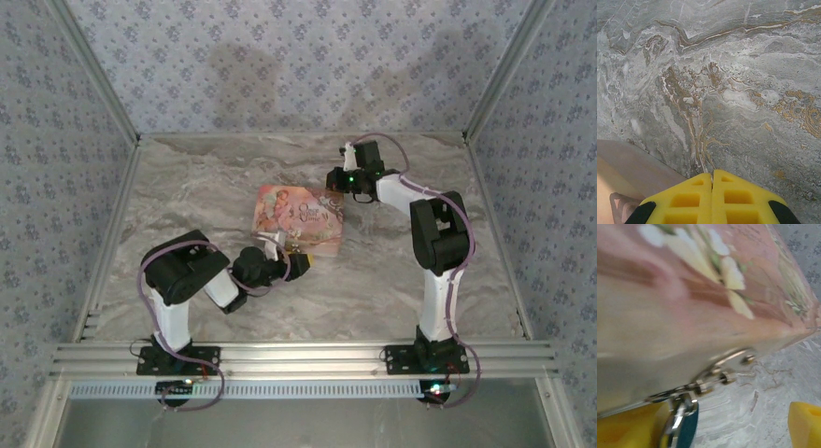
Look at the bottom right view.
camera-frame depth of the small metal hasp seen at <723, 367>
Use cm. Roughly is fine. 7 centimeters
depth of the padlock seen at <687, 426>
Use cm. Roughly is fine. 7 centimeters
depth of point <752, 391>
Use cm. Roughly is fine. 19 centimeters
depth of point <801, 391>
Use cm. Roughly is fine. 26 centimeters
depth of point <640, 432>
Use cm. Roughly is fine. 7 centimeters
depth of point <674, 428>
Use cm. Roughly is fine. 7 centimeters
